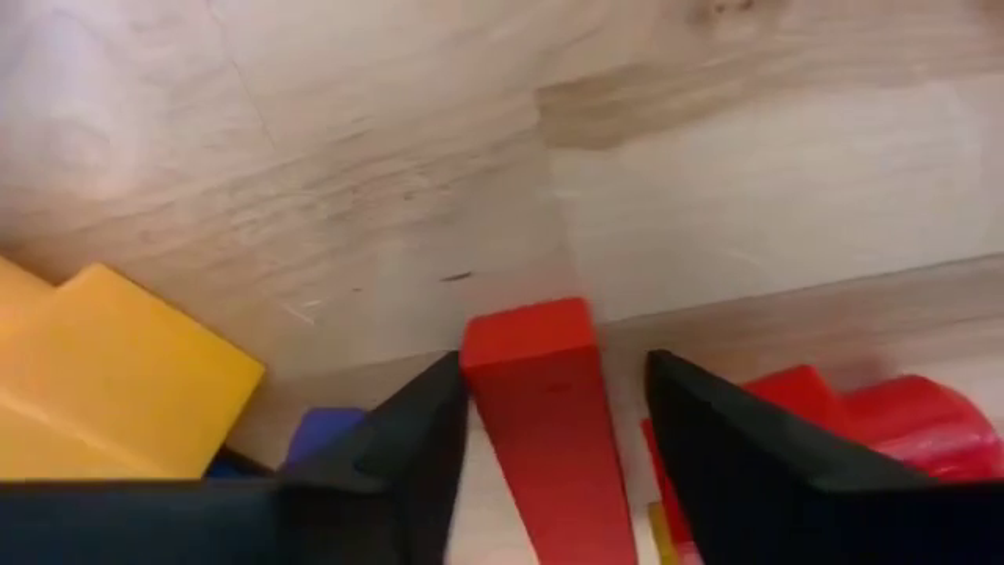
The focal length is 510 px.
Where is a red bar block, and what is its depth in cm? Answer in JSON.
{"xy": [531, 352], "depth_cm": 8.9}
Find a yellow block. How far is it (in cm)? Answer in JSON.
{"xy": [127, 386], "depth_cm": 8.7}
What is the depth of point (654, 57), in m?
0.074
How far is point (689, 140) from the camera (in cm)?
8.1
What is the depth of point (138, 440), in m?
0.086
